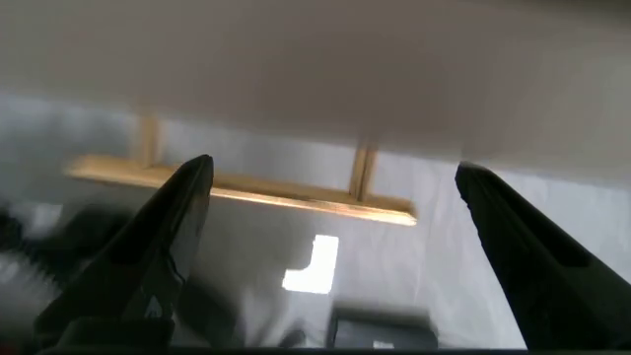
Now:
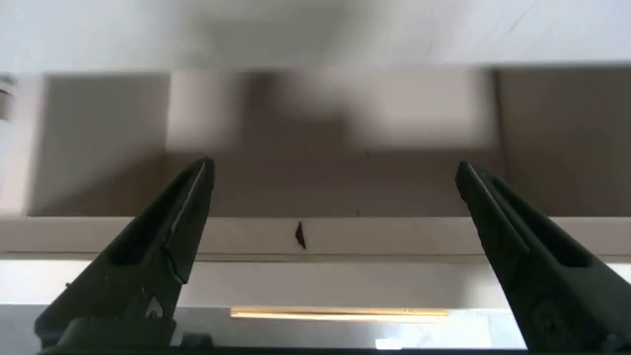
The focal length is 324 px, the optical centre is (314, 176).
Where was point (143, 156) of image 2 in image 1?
out of view
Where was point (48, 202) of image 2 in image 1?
out of view
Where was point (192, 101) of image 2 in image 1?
out of view
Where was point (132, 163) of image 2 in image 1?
out of view
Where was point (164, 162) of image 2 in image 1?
out of view
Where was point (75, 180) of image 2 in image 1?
out of view
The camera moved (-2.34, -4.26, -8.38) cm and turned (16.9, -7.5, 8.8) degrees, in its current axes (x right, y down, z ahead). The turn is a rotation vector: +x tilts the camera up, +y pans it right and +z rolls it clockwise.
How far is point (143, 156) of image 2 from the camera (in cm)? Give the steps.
Match in image 1: out of view, so can't triangulate
Depth by eye ≈ 26.1 cm
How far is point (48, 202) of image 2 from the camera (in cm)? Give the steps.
Match in image 1: out of view, so can't triangulate
Depth by eye ≈ 17.4 cm
